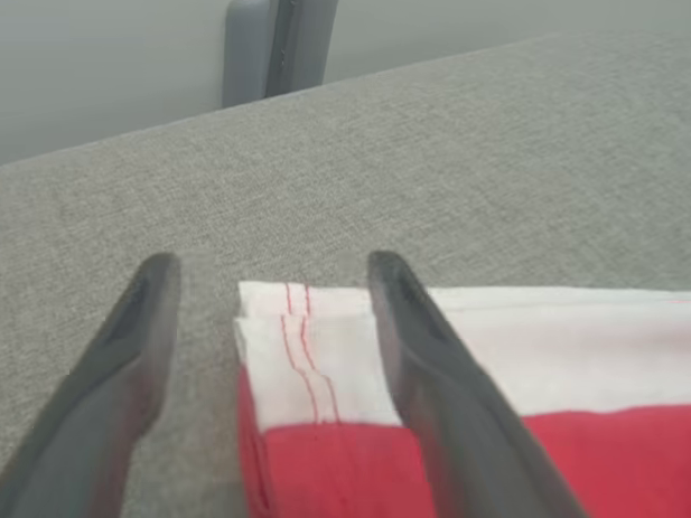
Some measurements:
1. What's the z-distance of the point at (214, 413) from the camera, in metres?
~0.126 metres
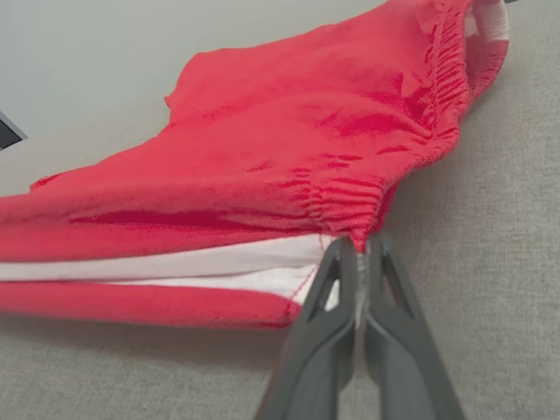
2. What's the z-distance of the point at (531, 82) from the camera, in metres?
~0.208 metres
